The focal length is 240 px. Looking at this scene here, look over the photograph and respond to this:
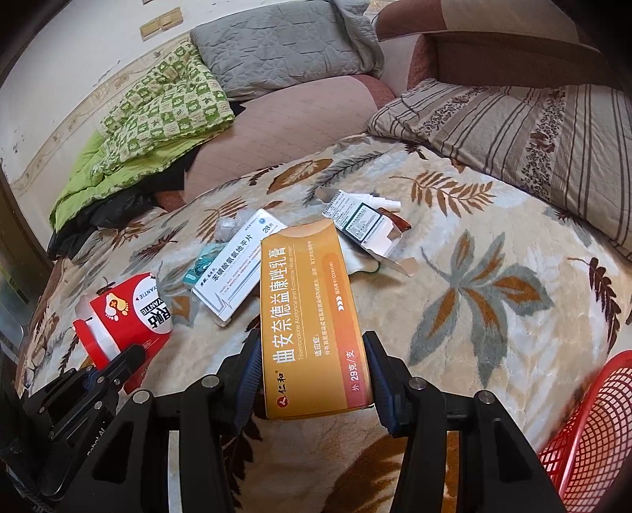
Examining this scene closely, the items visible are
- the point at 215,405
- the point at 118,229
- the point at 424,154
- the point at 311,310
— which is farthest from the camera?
the point at 118,229

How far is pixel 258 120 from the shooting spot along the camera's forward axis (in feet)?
1.802

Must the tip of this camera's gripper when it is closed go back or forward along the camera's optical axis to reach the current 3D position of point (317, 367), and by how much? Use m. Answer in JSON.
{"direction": "back", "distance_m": 0.032}

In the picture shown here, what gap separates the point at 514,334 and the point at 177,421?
0.732ft

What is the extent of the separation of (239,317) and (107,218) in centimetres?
56.1

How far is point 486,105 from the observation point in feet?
1.102

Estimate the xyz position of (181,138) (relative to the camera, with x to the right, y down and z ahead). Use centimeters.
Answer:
(-34.5, -35.4, 50.0)

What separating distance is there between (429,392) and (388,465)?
0.091m

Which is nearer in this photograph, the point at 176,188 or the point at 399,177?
the point at 399,177

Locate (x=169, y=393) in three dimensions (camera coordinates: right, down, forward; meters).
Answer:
(-0.135, 0.114, 0.179)

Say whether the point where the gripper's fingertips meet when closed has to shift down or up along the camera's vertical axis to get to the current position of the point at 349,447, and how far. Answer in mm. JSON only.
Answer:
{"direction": "down", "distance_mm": 76}

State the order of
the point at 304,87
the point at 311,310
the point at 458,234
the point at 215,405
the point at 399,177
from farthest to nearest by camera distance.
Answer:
the point at 304,87 → the point at 399,177 → the point at 458,234 → the point at 311,310 → the point at 215,405

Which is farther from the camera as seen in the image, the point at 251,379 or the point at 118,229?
the point at 118,229

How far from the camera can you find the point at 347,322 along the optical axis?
107mm

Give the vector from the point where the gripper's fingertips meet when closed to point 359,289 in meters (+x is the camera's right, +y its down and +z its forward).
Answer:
(0.043, -0.021, 0.094)

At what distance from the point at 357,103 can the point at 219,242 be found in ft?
1.864

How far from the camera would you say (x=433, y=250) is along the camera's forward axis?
0.759 feet

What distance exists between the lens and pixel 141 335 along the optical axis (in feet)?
0.503

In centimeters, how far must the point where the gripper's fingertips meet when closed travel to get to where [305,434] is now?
7.3

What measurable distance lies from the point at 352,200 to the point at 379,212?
36 mm

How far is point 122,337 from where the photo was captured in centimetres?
14.0

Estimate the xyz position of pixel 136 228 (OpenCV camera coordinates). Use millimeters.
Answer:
(-474, -121, 523)

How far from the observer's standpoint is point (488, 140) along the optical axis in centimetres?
31.0

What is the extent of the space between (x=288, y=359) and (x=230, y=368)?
0.026m

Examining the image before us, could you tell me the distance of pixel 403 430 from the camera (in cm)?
6.3

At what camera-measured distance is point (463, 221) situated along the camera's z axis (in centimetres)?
24.9

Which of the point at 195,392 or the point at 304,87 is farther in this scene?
the point at 304,87
